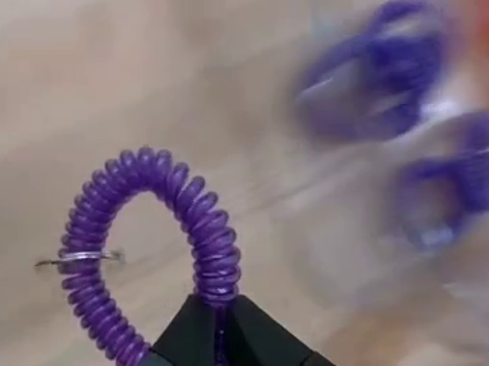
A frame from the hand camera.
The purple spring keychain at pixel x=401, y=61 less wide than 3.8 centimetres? no
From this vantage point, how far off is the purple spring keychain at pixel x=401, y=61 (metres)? around 0.218 metres
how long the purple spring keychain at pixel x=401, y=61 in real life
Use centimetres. around 9.1 centimetres
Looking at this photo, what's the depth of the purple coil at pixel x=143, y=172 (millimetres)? around 107 millimetres
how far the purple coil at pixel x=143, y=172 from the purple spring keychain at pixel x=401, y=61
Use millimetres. around 179 millimetres
